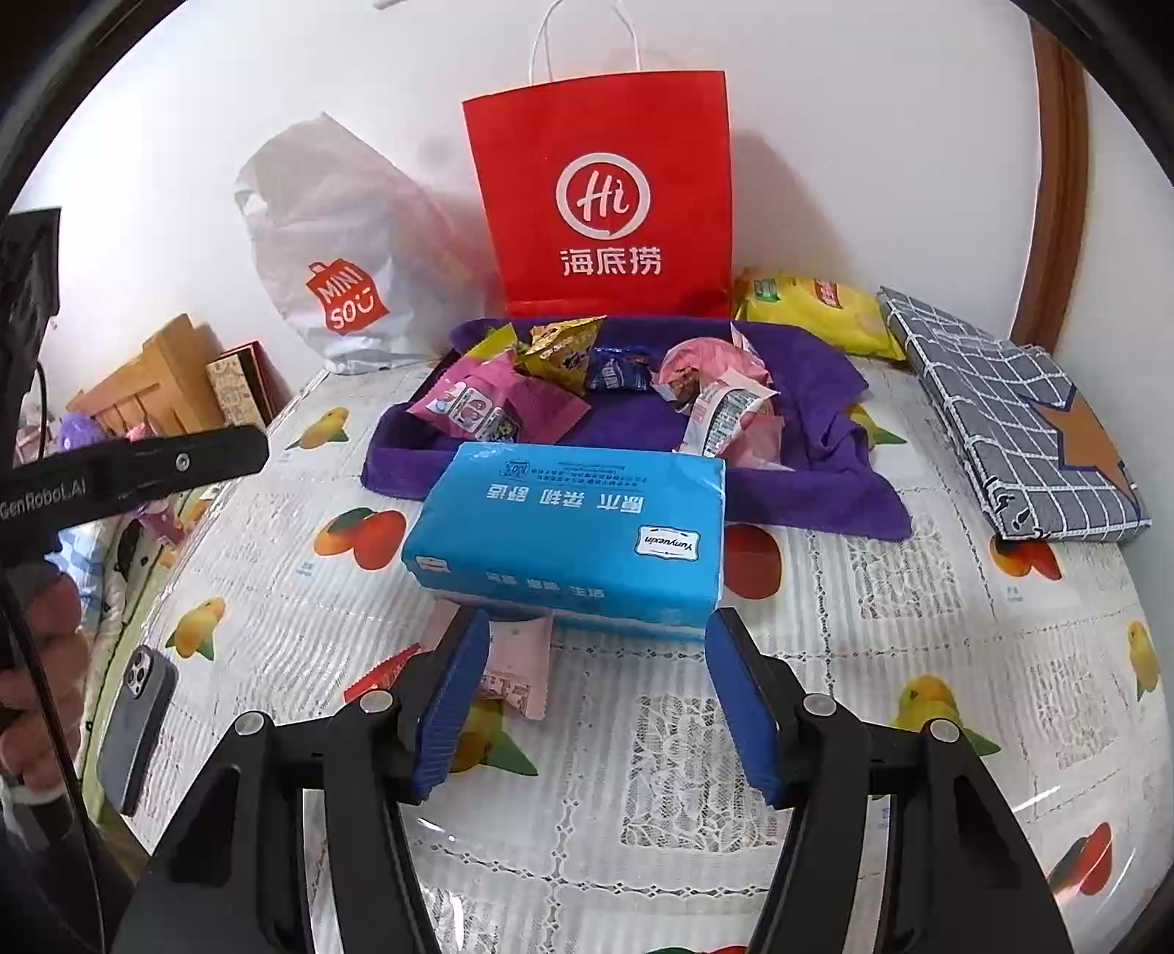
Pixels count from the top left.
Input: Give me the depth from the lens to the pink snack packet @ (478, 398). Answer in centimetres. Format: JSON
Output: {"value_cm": 28.8}
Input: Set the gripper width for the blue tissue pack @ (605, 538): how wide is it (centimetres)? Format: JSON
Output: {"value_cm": 8.7}
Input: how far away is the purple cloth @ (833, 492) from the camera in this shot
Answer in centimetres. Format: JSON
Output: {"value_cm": 23.8}
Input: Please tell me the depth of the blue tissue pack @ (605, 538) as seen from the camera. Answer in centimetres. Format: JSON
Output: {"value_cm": 19.9}
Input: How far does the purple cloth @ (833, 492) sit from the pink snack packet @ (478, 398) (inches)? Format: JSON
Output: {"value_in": 9.1}
